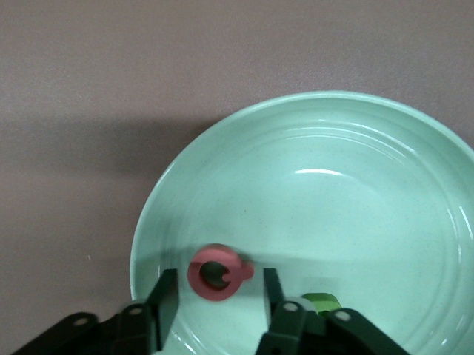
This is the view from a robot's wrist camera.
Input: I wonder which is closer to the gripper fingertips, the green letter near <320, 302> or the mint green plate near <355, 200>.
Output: green letter
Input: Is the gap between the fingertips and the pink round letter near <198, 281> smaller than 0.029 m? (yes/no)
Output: Yes
